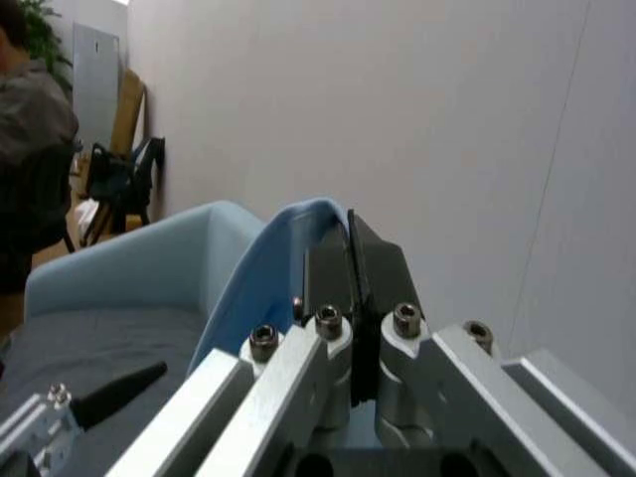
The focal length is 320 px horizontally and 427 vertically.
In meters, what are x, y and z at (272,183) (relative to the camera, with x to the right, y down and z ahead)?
(-0.158, -0.157, 1.209)

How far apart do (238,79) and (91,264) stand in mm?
831

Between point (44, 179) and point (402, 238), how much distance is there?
1.533 metres

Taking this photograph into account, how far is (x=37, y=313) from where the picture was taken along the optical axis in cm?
100.5

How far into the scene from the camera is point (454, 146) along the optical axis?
64.4cm

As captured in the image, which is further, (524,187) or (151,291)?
(151,291)

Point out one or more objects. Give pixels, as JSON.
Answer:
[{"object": "blue collar", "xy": [261, 269]}]

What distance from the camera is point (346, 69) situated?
89.9 cm

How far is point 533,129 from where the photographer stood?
1.752ft

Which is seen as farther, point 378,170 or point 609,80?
point 378,170

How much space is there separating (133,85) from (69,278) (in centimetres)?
228.4

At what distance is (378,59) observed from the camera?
81.0cm

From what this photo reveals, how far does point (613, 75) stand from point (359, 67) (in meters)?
0.537

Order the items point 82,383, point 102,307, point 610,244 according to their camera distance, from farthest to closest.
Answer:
1. point 102,307
2. point 82,383
3. point 610,244

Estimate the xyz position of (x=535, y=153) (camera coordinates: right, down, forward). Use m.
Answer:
(0.366, -0.107, 0.531)

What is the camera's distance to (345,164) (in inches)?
35.23

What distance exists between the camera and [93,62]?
4.025 meters

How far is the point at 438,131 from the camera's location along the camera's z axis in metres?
0.672
